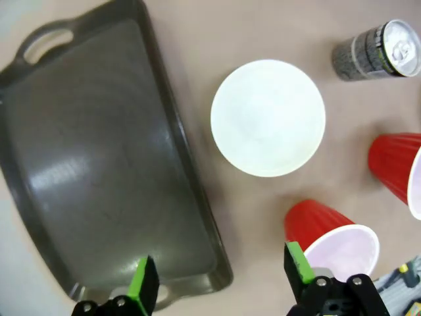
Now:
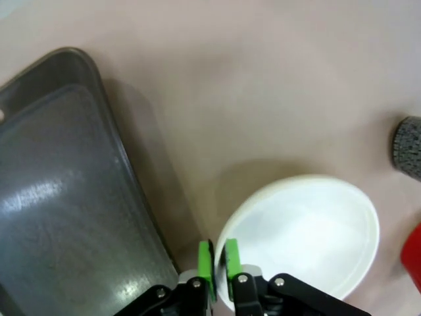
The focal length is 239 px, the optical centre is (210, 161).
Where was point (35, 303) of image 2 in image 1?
[56, 201]
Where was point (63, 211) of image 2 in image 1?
[106, 98]
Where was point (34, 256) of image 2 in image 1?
[71, 143]
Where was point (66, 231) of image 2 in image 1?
[105, 113]
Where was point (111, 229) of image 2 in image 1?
[139, 107]
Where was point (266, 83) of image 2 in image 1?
[239, 18]
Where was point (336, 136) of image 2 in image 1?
[287, 50]
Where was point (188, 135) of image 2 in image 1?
[193, 45]
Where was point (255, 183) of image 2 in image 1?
hidden
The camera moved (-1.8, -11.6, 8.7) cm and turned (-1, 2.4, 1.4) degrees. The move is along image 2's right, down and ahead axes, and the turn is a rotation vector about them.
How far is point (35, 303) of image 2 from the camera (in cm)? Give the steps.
In image 1: (56, 201)
Lens distortion: too large to triangulate
Depth ~ 19.6 cm
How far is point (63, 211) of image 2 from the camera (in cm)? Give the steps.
In image 1: (106, 98)
Lens distortion: too large to triangulate
Depth ~ 16.4 cm
